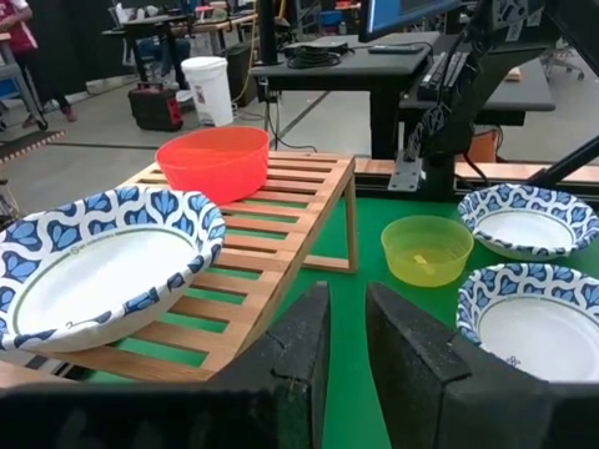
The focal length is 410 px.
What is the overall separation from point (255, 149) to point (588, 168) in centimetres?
67.0

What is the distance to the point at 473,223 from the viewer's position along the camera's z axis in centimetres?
59.9

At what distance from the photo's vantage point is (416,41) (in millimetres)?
1265

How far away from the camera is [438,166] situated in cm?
68.5

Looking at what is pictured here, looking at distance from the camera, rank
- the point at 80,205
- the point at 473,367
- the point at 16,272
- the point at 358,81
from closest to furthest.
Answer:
the point at 473,367 → the point at 16,272 → the point at 80,205 → the point at 358,81

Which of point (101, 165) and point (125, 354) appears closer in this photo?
point (125, 354)

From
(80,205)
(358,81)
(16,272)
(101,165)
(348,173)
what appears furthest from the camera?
(101,165)

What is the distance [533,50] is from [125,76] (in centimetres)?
543.7

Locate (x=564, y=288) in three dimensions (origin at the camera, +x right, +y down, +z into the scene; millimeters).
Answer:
(301, 73, 447)

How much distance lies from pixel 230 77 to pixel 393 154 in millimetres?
3088

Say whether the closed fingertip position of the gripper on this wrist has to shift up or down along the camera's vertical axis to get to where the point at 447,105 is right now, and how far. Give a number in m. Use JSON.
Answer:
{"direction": "up", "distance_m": 0.189}

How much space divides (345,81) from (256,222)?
81.0cm

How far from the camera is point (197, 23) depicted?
4564mm

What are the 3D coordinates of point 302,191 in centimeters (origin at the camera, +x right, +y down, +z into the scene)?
(0.3, -3.4, 41.8)

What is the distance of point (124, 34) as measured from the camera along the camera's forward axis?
13.307 ft

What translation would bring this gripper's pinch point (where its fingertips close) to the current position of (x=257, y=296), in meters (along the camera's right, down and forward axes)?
(-0.042, 0.030, 0.172)

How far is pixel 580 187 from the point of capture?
66.7 cm

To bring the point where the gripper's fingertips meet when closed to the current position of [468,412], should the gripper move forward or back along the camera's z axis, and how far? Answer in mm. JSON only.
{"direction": "back", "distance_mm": 59}

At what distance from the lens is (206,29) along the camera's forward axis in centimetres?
448.8

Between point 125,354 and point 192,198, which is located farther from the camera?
point 192,198

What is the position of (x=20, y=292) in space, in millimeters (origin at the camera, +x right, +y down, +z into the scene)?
(-195, 48, 285)

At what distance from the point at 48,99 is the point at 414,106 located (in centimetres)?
457.9

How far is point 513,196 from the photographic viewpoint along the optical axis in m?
0.627

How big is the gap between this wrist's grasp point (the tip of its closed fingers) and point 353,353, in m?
0.355

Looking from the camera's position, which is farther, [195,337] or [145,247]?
[145,247]

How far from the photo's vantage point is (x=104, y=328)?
210 mm

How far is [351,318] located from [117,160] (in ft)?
10.577
